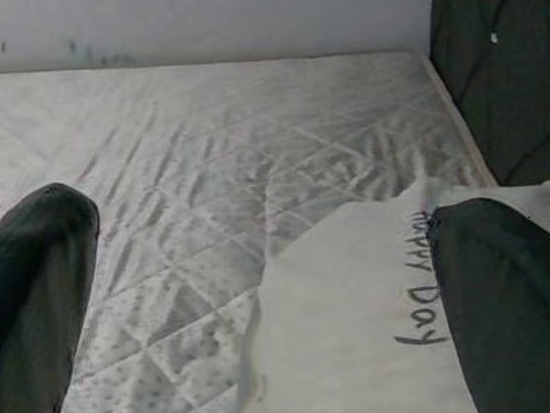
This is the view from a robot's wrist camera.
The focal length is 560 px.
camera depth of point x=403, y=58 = 1198 millimetres.
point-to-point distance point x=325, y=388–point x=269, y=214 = 412 millimetres.
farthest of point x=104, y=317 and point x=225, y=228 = Point x=225, y=228.
